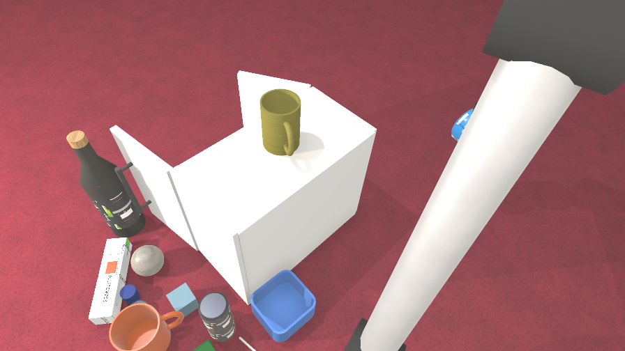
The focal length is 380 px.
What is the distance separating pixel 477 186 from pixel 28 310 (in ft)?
2.96

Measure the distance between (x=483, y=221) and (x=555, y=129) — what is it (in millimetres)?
1097

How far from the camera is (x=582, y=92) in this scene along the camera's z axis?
135.2 cm

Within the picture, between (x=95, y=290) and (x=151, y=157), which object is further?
(x=95, y=290)

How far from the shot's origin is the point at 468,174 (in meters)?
0.31

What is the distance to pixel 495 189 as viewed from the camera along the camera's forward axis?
1.013ft

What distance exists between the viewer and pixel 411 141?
1151mm

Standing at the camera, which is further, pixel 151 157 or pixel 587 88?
pixel 151 157

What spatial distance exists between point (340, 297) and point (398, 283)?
419mm

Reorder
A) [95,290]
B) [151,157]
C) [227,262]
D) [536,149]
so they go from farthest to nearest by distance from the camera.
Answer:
[95,290] → [227,262] → [151,157] → [536,149]

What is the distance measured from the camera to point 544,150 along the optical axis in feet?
3.79

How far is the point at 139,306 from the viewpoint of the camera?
720 mm

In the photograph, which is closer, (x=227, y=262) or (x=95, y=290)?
(x=227, y=262)

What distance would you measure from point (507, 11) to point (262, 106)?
1.483 ft

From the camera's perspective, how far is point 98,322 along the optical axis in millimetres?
761

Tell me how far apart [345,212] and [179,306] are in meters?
0.41

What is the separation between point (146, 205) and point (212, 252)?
0.694ft

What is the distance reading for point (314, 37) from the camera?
1490 mm

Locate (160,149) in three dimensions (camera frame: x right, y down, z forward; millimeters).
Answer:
(-434, -75, 1081)

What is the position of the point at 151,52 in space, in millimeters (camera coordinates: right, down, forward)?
(-583, -446, 1374)

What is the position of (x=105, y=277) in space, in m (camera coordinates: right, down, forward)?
(-0.434, 0.214, 0.795)

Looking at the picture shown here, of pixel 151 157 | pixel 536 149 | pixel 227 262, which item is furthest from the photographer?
pixel 227 262

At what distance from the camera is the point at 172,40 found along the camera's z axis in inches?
56.37
